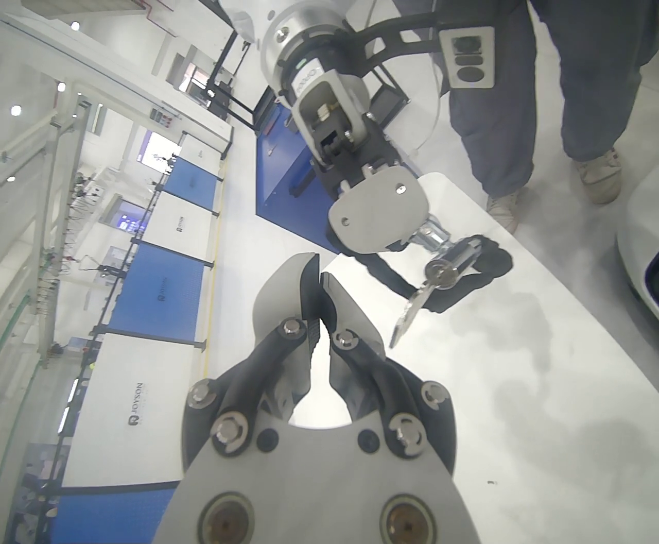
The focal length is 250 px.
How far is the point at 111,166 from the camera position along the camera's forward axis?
5339mm

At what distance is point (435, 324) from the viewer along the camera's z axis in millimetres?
417

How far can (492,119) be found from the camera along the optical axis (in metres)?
0.590

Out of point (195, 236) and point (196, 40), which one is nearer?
point (195, 236)

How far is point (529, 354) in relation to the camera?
0.308 m

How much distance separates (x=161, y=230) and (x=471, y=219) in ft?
14.452

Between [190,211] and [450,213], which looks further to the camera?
[190,211]

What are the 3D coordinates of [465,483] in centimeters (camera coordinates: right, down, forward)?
(19.6, 28.5, 31.1)

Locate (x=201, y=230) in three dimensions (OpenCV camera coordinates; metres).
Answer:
(-2.128, -0.749, 4.392)

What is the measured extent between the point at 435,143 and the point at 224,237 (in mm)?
3593

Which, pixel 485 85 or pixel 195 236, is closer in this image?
pixel 485 85

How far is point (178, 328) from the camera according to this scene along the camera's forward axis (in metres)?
3.084

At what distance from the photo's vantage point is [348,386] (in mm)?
85

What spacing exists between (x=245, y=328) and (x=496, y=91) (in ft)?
7.993

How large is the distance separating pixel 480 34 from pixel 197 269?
4217 millimetres

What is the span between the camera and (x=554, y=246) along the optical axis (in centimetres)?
81.2

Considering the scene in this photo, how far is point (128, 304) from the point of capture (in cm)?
283.2

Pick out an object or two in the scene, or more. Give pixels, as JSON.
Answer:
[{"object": "silver key", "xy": [410, 311]}]
